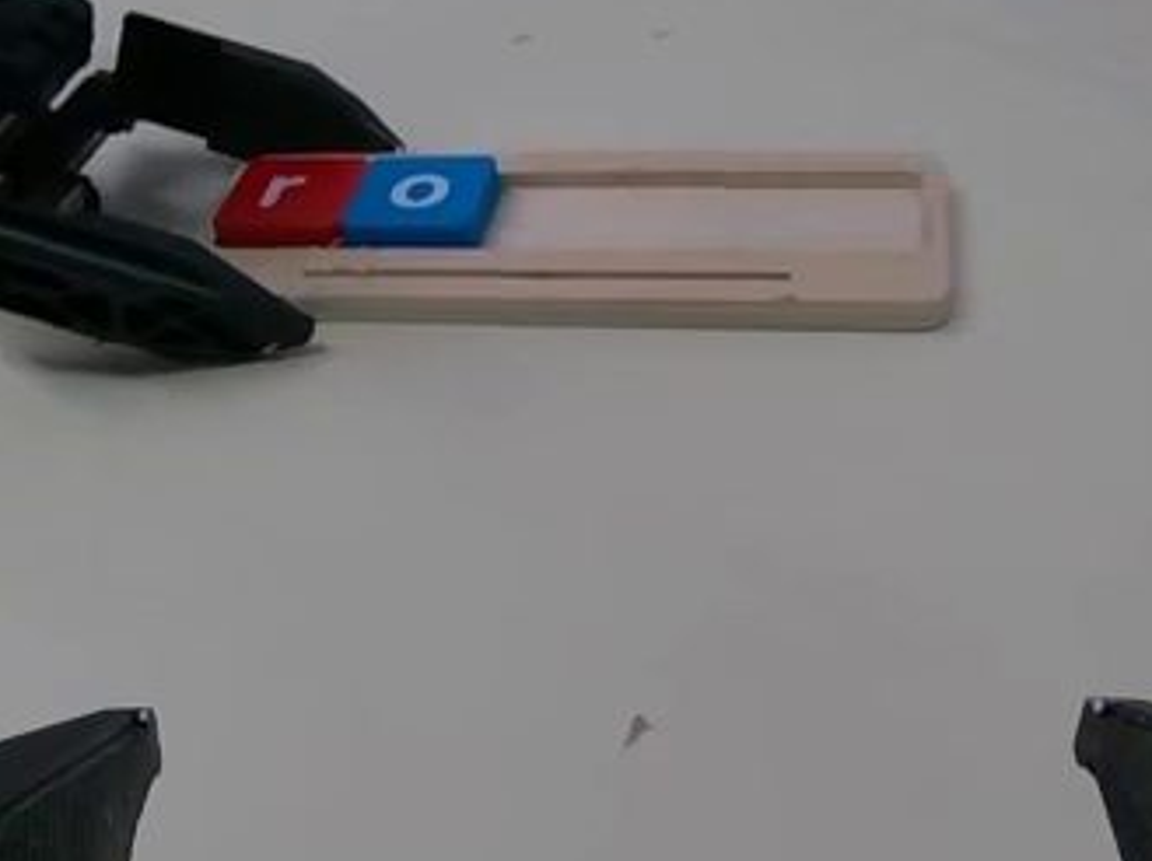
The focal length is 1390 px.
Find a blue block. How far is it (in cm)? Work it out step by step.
Location: (418, 201)
Edge pixels: (351, 201), (498, 201)
Span in the image = 498 - 351 = 147 px
Physical span ≈ 3.4 cm
Depth = focal length * physical span / span in the image = 1390 * 3.4 / 147 = 32.1 cm
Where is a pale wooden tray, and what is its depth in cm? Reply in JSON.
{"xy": [730, 239], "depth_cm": 30.9}
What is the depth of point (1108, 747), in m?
0.10
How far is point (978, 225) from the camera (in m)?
0.31
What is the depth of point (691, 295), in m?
0.29
